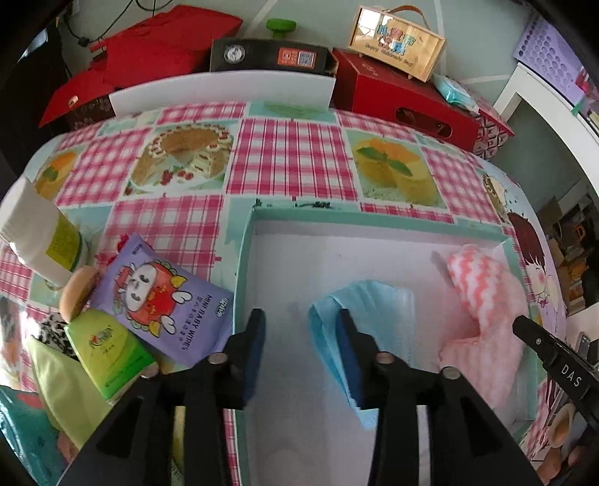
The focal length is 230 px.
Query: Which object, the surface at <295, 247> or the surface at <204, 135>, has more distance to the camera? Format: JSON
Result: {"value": "surface at <204, 135>"}
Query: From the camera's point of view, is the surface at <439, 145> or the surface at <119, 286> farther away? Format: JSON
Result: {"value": "surface at <439, 145>"}
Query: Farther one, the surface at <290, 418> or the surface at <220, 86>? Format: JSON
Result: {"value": "surface at <220, 86>"}
